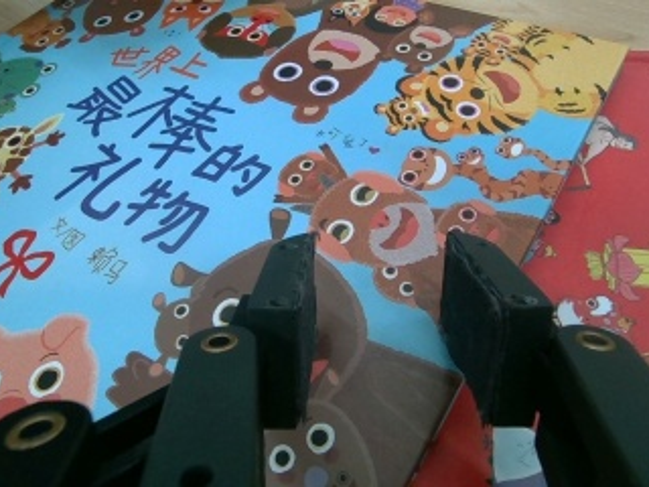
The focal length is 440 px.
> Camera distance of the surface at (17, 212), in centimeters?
About 15.9 cm
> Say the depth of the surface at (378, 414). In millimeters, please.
About 101 mm
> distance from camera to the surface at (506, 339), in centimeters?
About 6.8 cm
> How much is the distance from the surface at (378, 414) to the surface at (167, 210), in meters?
About 0.093 m
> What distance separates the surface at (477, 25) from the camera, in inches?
About 6.8 in
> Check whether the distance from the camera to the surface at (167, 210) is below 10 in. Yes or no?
Yes
